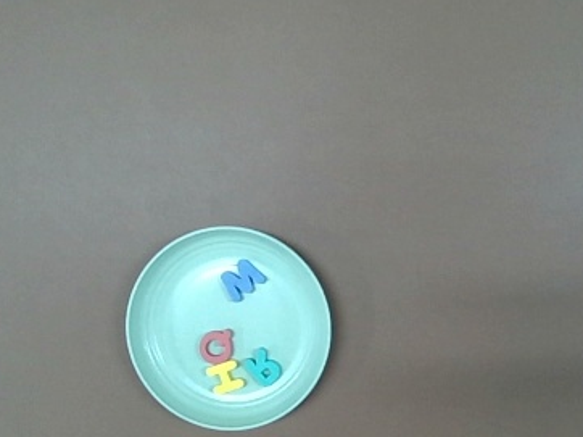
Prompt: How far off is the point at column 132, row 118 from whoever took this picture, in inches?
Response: 25.0 in or so.

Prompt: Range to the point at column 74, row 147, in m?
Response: Approximately 0.638 m.

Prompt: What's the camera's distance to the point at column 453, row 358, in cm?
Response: It's roughly 60.6 cm from the lens.

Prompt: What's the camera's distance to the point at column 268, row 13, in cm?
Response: That's 62.6 cm.

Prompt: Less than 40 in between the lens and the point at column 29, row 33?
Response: yes

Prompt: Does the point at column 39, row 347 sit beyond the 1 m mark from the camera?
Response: no

